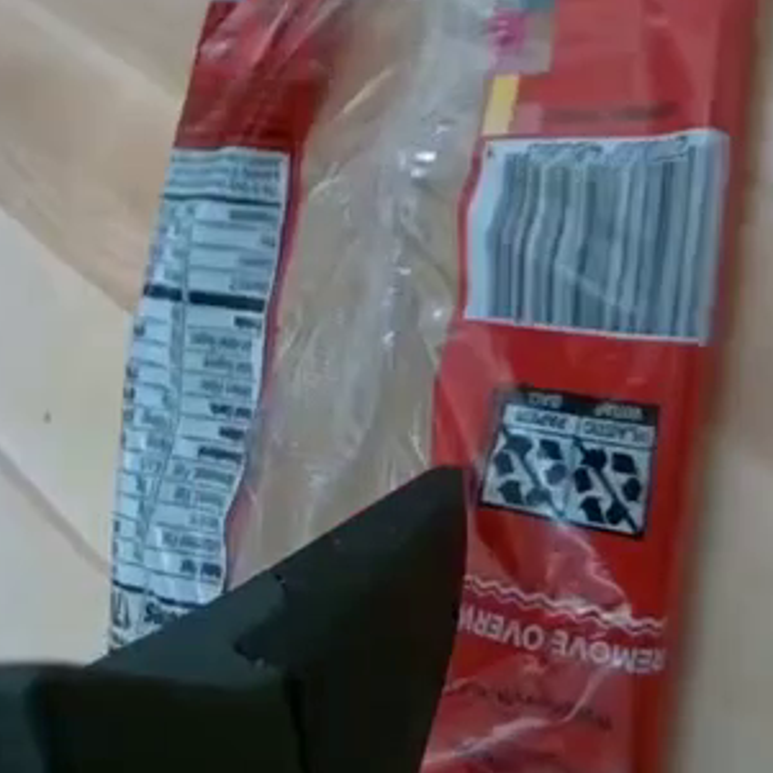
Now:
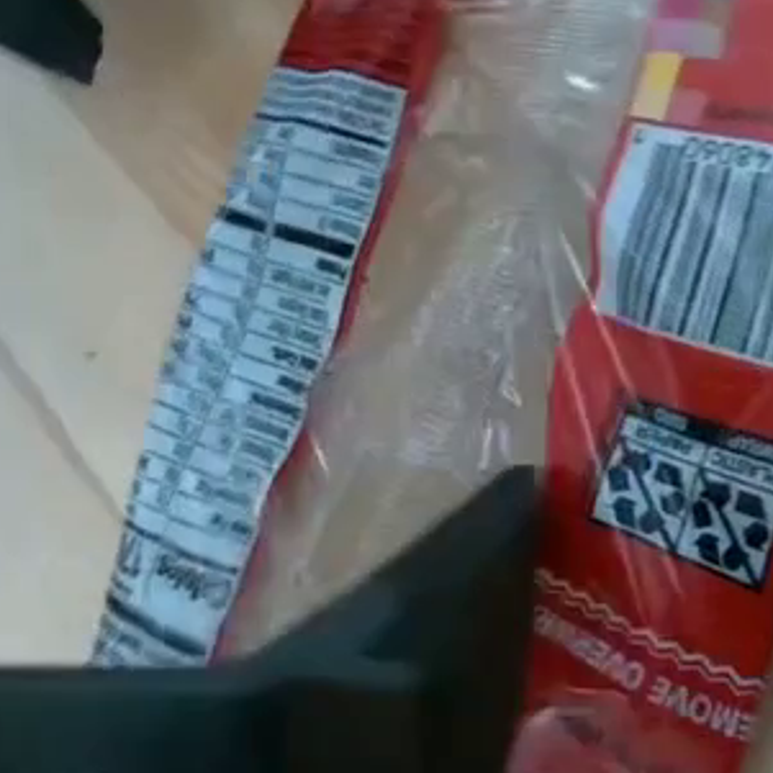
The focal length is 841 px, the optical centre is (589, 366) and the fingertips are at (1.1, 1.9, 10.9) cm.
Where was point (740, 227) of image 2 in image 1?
[586, 217]
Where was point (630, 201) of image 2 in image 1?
[489, 211]
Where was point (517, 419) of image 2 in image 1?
[415, 429]
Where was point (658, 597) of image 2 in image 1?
[548, 562]
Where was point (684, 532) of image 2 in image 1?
[569, 499]
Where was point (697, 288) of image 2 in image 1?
[554, 280]
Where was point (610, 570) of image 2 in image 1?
[501, 547]
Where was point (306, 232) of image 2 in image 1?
[222, 295]
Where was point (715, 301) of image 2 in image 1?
[572, 289]
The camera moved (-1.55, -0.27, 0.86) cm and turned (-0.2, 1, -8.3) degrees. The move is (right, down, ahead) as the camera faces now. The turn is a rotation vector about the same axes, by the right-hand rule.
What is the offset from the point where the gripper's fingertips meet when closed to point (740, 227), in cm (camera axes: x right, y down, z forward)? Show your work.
Same point in image 1: (586, 217)
Lens distortion: small
Corrected for the turn = (586, 217) rotated by (0.2, -1, 8.3) degrees = (593, 214)
Parallax in x = 593 − 740 = -147 px
Pixels from centre = 593 − 589 = 4 px
Depth = (focal length × move right − pixels from centre × move ahead) ÷ parallax = (841 × (-1.55) − 4 × 0.86) ÷ (-147) = (-1303.55 − 3.44) ÷ (-147) = -1306.99 ÷ (-147) = 8.9 cm
Right of the camera = (x − centre x) × depth ÷ focal length = (740 − 589) × 8.9 ÷ 841 = 1.6 cm
Down from the camera = (y − centre y) × depth ÷ focal length = (227 − 366) × 8.9 ÷ 841 = -1.5 cm
Offset = (right, down, depth) − fingertips = (1.6, -1.5, 8.9) − (1.1, 1.9, 10.9) = (0.5, -3.4, -2.0) cm
Between the fingers? no
